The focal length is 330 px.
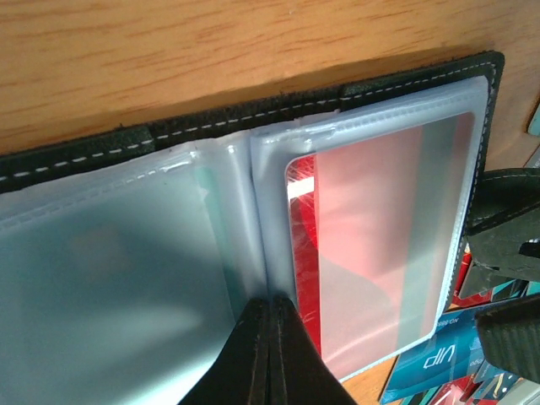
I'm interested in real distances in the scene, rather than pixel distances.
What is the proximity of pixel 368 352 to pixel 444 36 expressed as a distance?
10.0 centimetres

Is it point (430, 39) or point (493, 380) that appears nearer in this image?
point (430, 39)

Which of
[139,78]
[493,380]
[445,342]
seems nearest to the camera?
[139,78]

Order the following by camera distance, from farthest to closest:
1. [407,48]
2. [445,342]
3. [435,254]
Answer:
1. [445,342]
2. [435,254]
3. [407,48]

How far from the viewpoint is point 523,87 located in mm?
108

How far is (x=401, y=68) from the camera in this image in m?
0.084

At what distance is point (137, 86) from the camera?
0.061 meters

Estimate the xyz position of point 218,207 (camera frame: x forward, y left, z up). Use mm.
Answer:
(72, 11, -2)

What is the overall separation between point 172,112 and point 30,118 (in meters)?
0.024

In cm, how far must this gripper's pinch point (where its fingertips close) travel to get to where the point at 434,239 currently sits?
5.5

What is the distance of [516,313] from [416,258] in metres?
0.029

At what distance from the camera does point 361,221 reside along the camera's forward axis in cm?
8.4

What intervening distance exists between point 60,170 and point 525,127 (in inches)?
5.66

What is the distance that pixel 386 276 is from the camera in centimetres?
9.8

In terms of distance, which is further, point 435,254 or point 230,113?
point 435,254

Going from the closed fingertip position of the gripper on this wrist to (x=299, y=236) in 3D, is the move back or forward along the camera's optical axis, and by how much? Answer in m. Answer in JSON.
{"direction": "back", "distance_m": 0.018}

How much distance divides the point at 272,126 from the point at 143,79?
0.088 ft

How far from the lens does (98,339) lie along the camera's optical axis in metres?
0.074

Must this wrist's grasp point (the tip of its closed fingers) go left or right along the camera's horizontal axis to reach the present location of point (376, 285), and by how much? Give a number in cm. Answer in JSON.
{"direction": "right", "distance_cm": 3.2}

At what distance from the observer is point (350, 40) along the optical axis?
0.075 meters

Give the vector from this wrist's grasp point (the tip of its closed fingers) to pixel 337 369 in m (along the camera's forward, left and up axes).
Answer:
(0.015, -0.023, -0.023)

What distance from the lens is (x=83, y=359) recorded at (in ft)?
0.244

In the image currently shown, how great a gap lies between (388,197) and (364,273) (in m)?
0.024

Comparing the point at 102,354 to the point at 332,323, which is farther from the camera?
the point at 332,323

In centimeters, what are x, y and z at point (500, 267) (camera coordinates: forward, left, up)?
(11.3, -8.1, -2.3)

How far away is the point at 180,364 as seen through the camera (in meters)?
0.087

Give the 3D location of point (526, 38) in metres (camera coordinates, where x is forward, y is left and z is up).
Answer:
(0.099, -0.078, 0.049)
